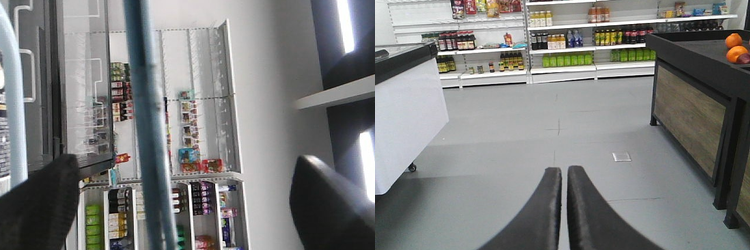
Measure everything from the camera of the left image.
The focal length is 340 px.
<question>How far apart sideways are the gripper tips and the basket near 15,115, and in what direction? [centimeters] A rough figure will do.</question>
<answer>12 centimeters to the left.</answer>
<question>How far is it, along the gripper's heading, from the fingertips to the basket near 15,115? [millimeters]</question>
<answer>114 millimeters.</answer>
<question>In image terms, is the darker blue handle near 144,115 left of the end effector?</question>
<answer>Yes.</answer>
